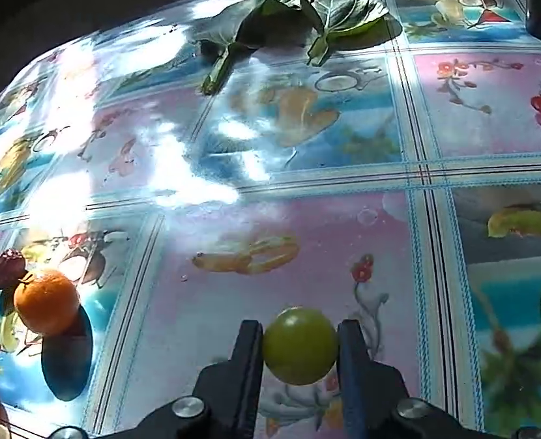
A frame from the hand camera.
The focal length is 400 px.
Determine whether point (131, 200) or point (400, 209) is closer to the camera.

point (400, 209)

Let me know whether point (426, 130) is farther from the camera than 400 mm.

no

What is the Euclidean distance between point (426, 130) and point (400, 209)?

64 mm

